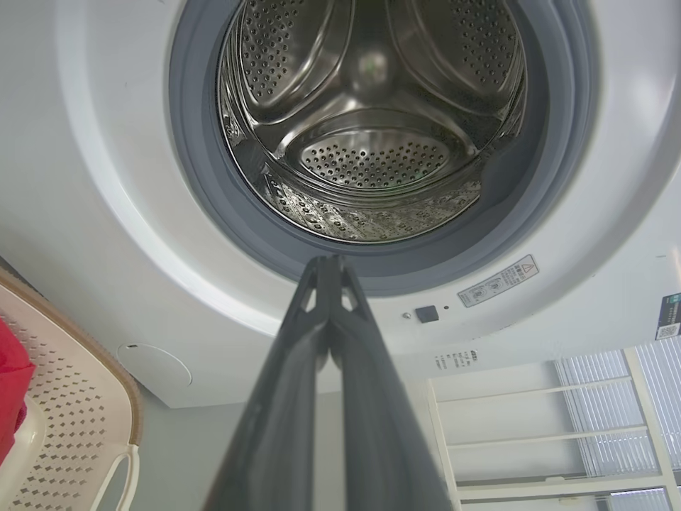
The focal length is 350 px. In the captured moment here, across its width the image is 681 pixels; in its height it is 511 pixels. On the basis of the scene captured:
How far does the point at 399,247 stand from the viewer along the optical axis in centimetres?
40.4

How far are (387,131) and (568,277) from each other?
1.456ft

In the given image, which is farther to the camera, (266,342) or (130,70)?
(266,342)

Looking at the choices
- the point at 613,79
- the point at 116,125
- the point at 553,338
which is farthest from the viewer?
the point at 553,338

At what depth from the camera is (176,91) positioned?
280mm

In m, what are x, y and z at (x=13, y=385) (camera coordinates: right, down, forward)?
(-0.319, 0.127, 0.323)

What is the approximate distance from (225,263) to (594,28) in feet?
1.245

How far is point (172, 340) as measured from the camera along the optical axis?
44.8 cm

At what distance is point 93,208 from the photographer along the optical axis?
1.099 ft

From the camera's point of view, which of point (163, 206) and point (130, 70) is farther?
point (163, 206)

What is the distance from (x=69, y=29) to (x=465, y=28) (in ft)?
1.710

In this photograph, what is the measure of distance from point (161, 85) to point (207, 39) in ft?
0.188

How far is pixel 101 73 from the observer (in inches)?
10.81

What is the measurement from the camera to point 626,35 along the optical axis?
0.226 metres

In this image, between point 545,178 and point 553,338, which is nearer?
point 545,178

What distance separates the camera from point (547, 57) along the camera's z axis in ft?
0.785

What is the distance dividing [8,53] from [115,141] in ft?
0.322

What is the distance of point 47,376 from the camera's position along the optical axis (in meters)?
0.373

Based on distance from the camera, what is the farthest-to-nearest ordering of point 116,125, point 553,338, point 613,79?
point 553,338 → point 116,125 → point 613,79

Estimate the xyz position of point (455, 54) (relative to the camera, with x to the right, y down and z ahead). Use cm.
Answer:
(18.6, -32.8, 55.5)

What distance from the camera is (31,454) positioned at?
0.387m

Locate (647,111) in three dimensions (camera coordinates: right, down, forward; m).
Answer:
(0.228, -0.107, 0.249)

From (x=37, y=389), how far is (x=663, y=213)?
2.129 feet
